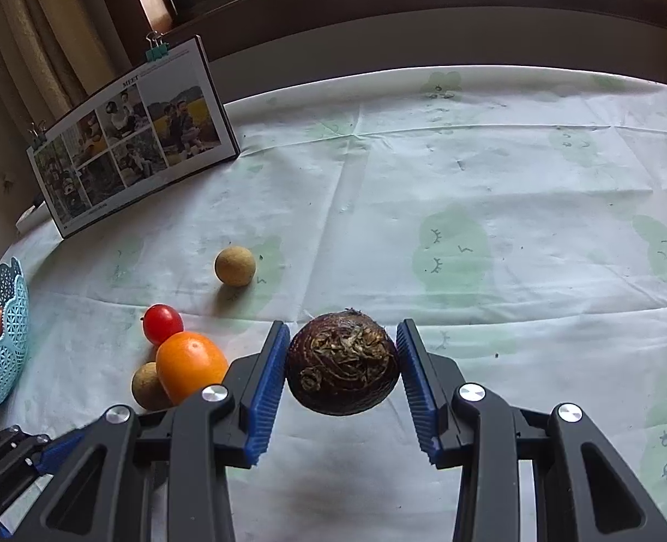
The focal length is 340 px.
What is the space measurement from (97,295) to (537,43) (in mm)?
756

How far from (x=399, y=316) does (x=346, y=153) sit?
164mm

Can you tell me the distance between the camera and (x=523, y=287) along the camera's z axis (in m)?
0.153

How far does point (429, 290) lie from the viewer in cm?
16.9

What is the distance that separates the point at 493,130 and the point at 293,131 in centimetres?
19.9

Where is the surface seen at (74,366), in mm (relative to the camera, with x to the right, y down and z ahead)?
(-206, 81, 201)

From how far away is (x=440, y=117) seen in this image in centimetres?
27.2

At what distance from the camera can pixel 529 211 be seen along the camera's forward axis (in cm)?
18.1

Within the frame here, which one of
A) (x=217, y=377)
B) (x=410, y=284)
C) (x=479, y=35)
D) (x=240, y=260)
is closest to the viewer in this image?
(x=217, y=377)

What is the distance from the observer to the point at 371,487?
0.116m

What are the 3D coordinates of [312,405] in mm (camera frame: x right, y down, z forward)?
(-8, 47, 110)

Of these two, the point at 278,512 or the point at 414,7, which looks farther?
the point at 414,7

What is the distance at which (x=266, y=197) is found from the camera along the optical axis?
0.263 metres

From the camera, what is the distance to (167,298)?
0.220 meters

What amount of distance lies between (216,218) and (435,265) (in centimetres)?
18.1

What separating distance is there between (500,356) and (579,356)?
40 millimetres

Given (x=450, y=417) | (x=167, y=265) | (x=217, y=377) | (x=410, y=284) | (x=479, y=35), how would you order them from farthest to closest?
1. (x=479, y=35)
2. (x=167, y=265)
3. (x=410, y=284)
4. (x=217, y=377)
5. (x=450, y=417)

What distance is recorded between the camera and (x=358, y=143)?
0.277 metres

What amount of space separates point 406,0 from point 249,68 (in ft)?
1.162

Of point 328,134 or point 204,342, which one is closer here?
point 204,342

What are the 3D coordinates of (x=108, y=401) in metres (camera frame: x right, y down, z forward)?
(-0.148, 0.090, 0.173)

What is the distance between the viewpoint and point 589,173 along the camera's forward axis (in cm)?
18.3

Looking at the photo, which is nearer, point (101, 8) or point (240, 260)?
point (240, 260)
